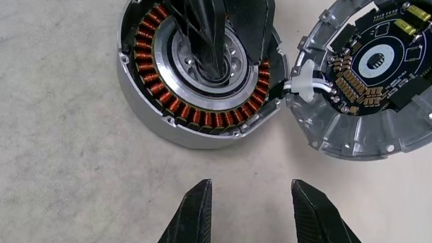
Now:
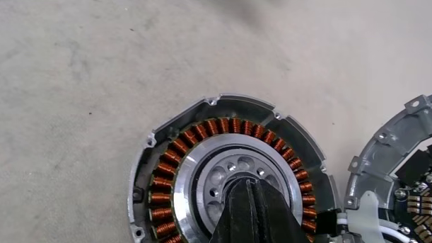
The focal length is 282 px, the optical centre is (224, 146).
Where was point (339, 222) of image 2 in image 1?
[285, 87]
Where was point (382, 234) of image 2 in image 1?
[313, 88]
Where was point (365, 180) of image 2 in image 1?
[307, 53]
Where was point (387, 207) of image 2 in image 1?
[319, 69]
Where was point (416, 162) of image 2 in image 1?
[345, 33]
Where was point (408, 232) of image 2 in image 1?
[331, 85]
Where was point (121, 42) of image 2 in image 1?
out of view
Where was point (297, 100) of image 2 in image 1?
hidden
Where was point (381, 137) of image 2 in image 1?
[324, 17]
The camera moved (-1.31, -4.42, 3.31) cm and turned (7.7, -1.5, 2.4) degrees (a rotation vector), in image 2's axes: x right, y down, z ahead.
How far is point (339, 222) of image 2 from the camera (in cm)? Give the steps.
Same point in image 1: (285, 87)
Lens distortion: small
Corrected for the turn = (285, 87) rotated by (-7.7, 1.5, -2.4) degrees = (290, 123)
Disparity in y = 123 - 222 = -99 px
Pixels from centre = 123 - 146 = -23 px
Depth = (focal length · move down - pixels from centre · move ahead) / disparity = (282 · (-4.42) - (-23) · 3.31) / (-99) = (-1246.44 - (-76.13)) / (-99) = -1170.31 / (-99) = 11.8 cm
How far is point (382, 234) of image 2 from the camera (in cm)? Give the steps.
Same point in image 1: (313, 88)
Lens distortion: small
Corrected for the turn = (313, 88) rotated by (-7.7, 1.5, -2.4) degrees = (318, 123)
Disparity in y = 123 - 234 = -111 px
Pixels from centre = 123 - 146 = -23 px
Depth = (focal length · move down - pixels from centre · move ahead) / disparity = (282 · (-4.42) - (-23) · 3.31) / (-111) = (-1246.44 - (-76.13)) / (-111) = -1170.31 / (-111) = 10.5 cm
